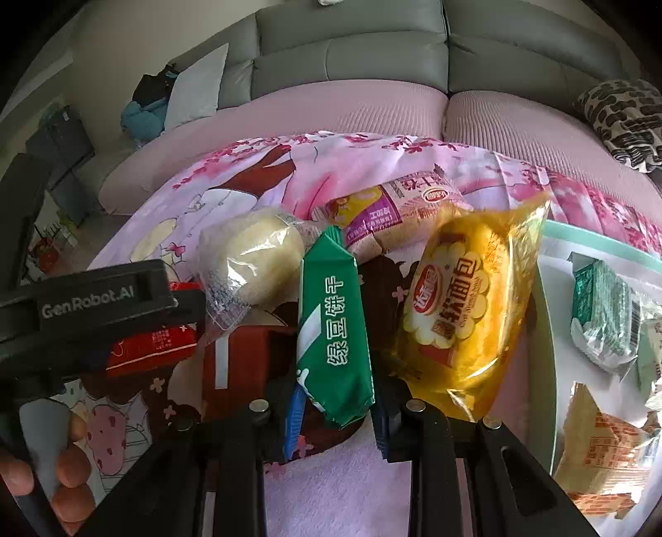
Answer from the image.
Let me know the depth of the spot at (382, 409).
Around 7.7 cm.
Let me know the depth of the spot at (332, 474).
Around 9.5 cm.
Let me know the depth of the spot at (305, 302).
Around 10.4 cm.
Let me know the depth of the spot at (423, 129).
Around 34.1 cm.
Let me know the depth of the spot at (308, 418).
Around 11.1 cm.
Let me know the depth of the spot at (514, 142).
Around 25.3 cm.
